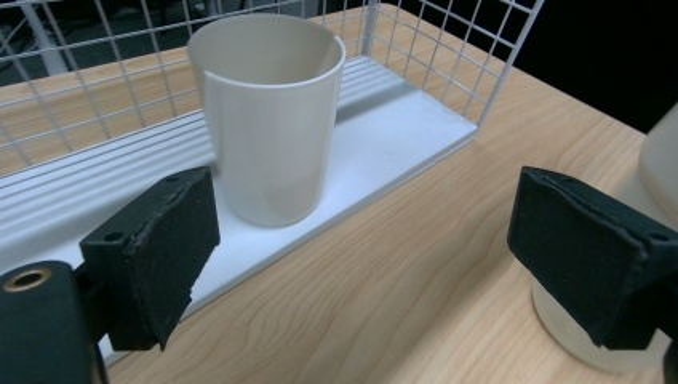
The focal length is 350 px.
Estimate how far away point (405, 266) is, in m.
0.23
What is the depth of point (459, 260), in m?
0.24
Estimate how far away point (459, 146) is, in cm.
31.8
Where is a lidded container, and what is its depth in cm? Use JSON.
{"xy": [662, 168], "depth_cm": 13.5}
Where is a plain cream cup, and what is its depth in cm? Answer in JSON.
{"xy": [267, 120], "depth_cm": 15.0}
